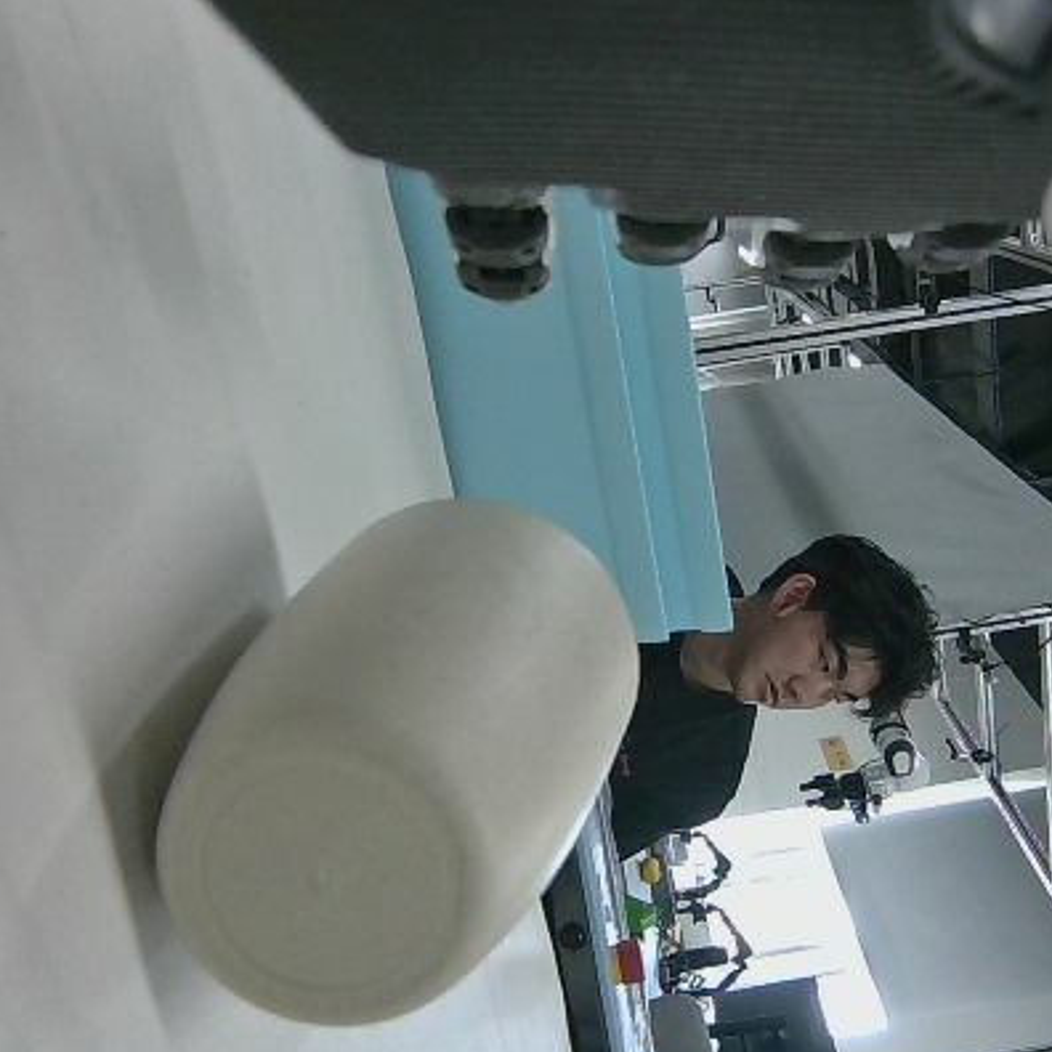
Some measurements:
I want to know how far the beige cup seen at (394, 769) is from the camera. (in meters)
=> ~0.193 m.
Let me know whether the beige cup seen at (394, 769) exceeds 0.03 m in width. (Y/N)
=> Y.
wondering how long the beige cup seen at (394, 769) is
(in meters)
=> ~0.108 m.
